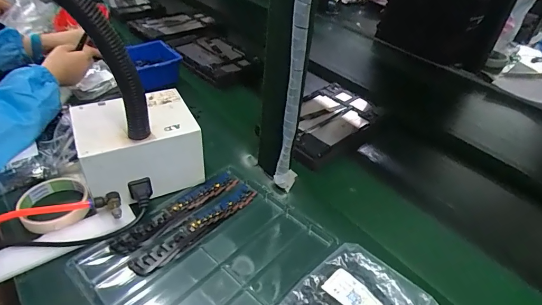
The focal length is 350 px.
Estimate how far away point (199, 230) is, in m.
0.477
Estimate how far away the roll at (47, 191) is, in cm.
48.0
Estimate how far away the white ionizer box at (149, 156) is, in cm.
52.3
